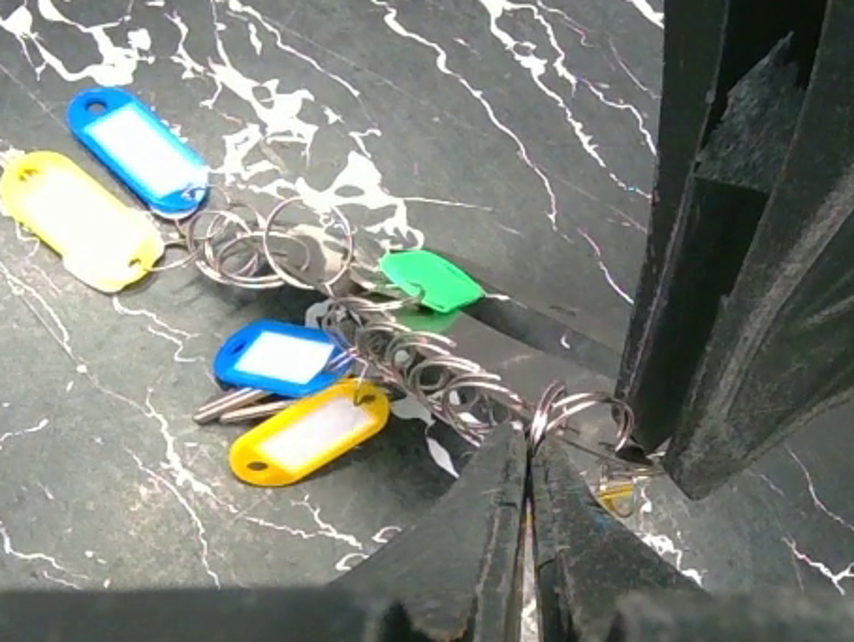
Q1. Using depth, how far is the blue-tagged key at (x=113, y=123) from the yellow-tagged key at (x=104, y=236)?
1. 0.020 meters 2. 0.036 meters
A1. 2

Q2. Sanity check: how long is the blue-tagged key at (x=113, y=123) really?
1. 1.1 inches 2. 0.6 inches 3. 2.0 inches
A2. 3

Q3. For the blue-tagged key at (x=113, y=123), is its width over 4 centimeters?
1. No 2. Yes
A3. 1

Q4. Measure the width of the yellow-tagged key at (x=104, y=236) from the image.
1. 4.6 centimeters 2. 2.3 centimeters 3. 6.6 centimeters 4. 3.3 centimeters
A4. 2

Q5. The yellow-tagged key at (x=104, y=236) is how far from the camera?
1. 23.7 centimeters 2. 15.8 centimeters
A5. 1

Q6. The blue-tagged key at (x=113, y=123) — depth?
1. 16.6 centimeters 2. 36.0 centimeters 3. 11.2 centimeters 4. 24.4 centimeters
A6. 4

